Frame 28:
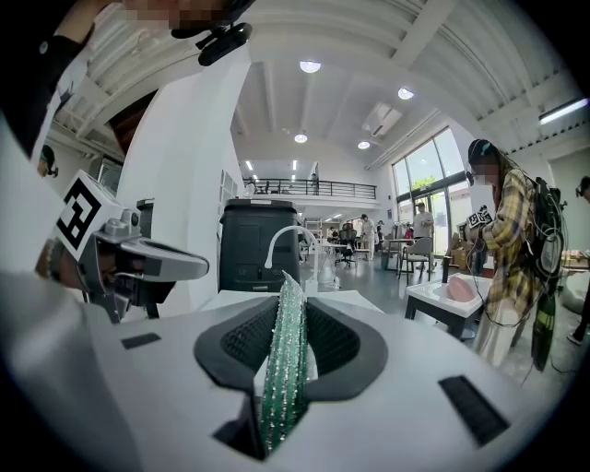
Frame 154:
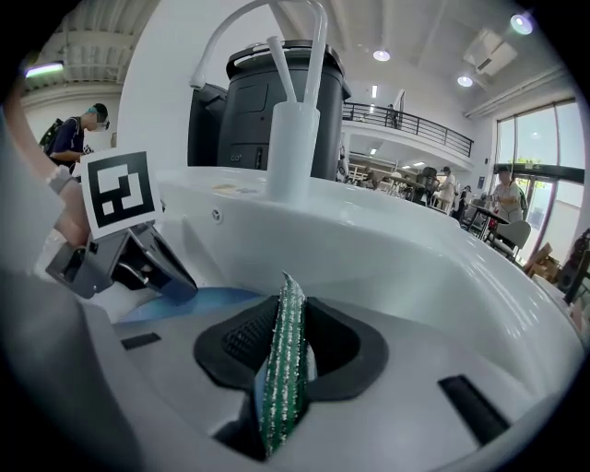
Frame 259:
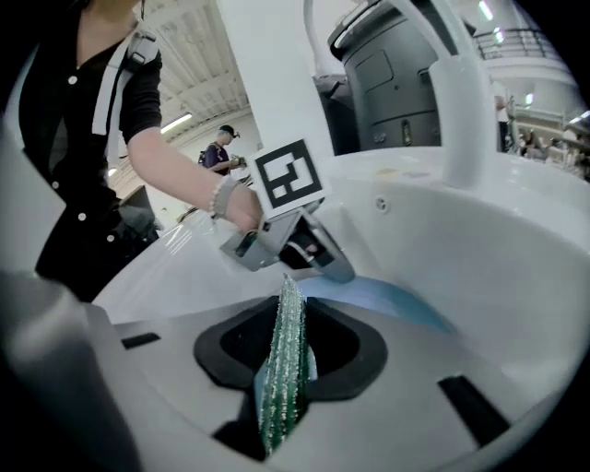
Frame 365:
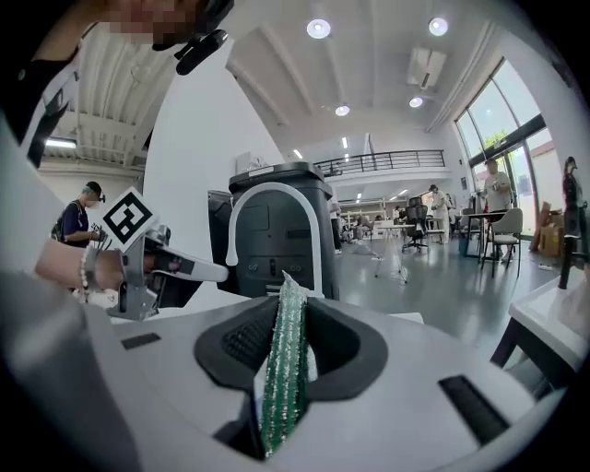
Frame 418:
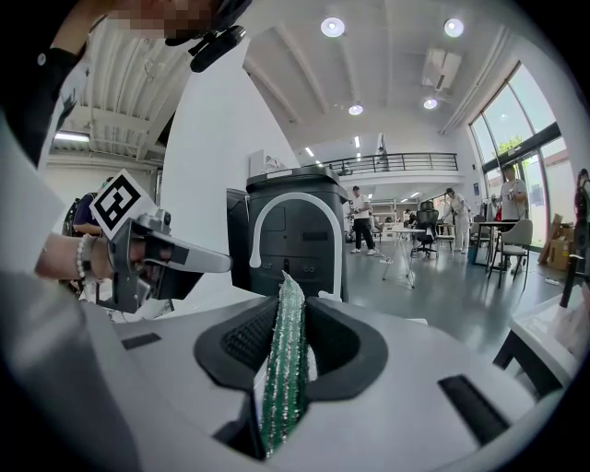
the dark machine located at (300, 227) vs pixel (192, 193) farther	The dark machine located at (300, 227)
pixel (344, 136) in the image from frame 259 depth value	0.74 m
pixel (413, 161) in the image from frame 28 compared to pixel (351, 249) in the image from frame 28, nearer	Pixel (351, 249) in the image from frame 28
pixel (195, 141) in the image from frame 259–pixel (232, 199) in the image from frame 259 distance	4.94 m
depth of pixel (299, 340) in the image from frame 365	0.08 m
